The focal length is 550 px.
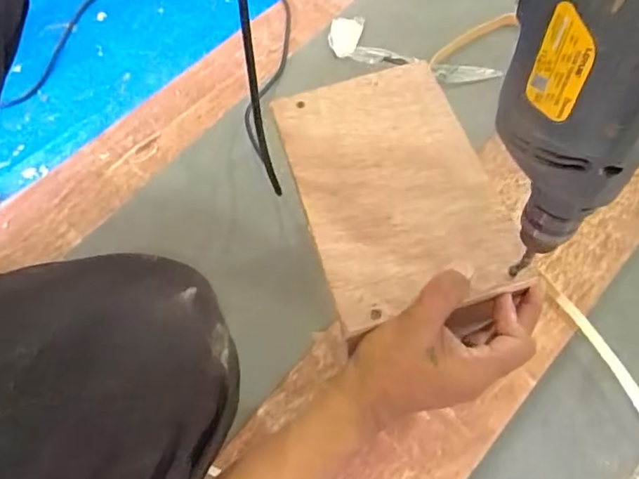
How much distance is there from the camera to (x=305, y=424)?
35.2 cm

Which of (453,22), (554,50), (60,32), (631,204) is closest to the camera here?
(554,50)

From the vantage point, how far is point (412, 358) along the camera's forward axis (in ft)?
1.191

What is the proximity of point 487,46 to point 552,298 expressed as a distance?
0.387 meters

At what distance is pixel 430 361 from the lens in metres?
0.361

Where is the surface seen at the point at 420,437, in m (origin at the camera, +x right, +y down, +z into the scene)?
(0.102, 0.198, 0.554)

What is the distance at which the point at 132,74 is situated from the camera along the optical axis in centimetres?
83.7

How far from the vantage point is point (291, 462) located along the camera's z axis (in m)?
0.336

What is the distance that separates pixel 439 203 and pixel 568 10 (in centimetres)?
22.6

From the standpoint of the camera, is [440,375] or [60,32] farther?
[60,32]

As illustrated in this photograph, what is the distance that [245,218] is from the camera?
0.691 m

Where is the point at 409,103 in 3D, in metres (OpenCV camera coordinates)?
(0.077, -0.116, 0.472)

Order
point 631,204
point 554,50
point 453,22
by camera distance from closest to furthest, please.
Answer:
point 554,50
point 631,204
point 453,22

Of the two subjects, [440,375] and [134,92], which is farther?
[134,92]

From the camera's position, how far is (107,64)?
85.6 centimetres

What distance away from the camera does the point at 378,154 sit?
450 millimetres

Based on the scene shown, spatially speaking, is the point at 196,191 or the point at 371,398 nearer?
the point at 371,398

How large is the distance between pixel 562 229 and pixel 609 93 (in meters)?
0.102

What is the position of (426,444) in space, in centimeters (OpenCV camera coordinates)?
(10.7, 20.4, 55.1)

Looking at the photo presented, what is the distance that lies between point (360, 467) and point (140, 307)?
1.179ft

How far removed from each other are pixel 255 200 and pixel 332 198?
0.279 meters

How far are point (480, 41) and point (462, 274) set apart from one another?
53.1 cm

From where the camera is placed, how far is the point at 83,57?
2.852ft
